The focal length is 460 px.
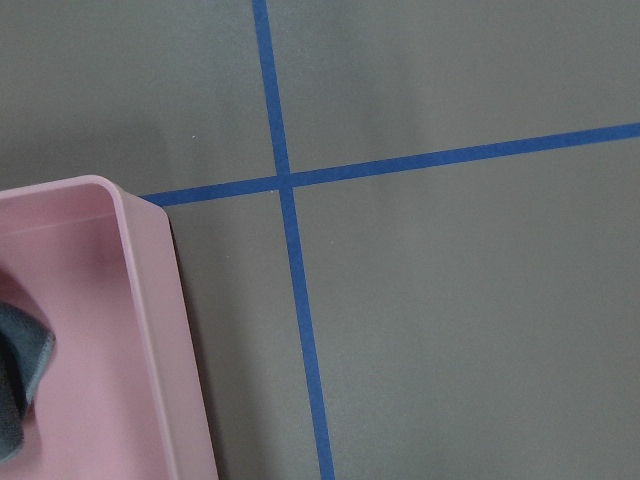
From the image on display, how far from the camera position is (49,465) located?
33.5cm

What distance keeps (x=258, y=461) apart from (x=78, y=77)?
30.7 cm

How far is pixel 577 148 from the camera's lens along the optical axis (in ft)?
1.107

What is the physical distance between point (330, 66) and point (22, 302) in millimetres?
279

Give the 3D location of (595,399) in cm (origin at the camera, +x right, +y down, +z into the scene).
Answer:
(20.4, 12.0, 34.3)

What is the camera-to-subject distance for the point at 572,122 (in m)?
0.337

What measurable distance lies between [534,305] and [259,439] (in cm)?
22.5

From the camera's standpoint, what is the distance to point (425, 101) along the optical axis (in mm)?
335

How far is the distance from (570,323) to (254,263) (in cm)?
23.7

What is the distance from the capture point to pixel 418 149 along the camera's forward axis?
1.101 feet

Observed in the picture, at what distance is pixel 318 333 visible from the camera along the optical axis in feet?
1.112

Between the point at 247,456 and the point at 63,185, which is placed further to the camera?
the point at 247,456

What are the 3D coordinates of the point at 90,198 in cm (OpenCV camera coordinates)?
(-13.4, -2.3, 26.9)

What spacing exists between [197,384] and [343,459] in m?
0.121

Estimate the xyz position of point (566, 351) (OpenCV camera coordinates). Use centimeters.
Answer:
(18.2, 8.4, 34.2)

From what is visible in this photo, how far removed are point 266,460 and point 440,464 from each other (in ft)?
0.423

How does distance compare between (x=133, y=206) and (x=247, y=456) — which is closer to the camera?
(x=133, y=206)

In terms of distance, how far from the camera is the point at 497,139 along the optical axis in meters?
0.336

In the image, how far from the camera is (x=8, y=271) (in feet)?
1.087

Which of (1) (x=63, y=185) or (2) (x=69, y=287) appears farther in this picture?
(2) (x=69, y=287)

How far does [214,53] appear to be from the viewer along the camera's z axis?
33.1 centimetres
